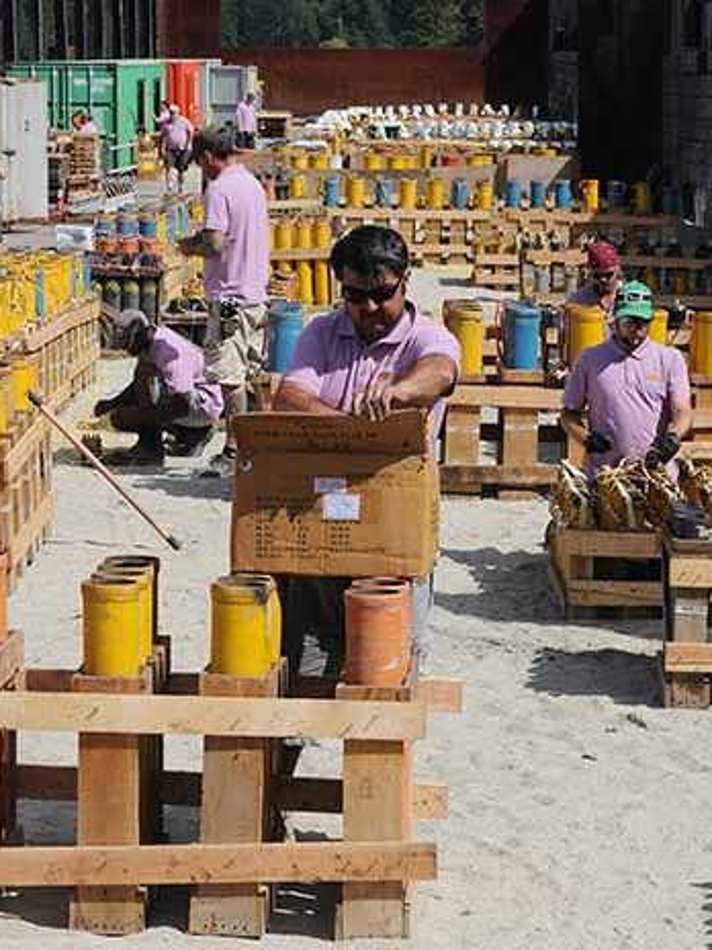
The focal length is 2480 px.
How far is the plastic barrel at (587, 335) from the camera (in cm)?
1339.1
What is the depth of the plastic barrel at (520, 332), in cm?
1371.9
